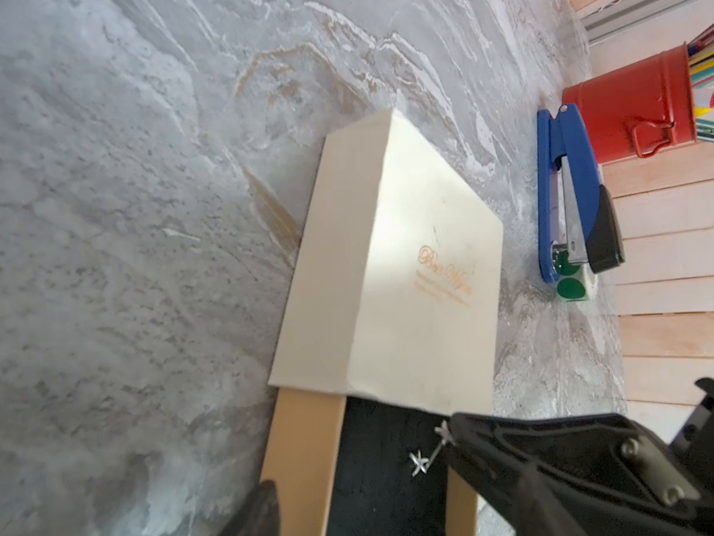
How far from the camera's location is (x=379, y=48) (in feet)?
0.624

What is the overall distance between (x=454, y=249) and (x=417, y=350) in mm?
44

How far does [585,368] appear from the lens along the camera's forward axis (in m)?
0.402

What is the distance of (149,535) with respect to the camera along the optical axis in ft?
0.344

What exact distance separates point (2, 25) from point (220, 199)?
0.056 m

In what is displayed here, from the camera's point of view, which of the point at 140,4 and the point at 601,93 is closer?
the point at 140,4

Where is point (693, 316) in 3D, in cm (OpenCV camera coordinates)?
(52.4, 7.0, 55.7)

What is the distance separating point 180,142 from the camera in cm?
11.9

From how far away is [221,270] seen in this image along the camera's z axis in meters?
0.125

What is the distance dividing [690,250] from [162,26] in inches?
28.31

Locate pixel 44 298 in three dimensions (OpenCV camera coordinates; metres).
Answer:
(-0.069, 0.006, 0.095)

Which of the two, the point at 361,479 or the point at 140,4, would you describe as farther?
the point at 361,479

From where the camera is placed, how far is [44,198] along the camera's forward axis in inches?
3.81

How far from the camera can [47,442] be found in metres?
0.093

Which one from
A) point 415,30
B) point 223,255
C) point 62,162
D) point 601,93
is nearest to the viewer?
point 62,162

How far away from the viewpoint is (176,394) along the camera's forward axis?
0.369ft

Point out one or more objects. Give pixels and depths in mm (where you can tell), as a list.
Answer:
- earring (417, 460)
- sleeve (392, 274): 126 mm
- drawer (305, 485): 110 mm

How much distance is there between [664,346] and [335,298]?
0.692 m
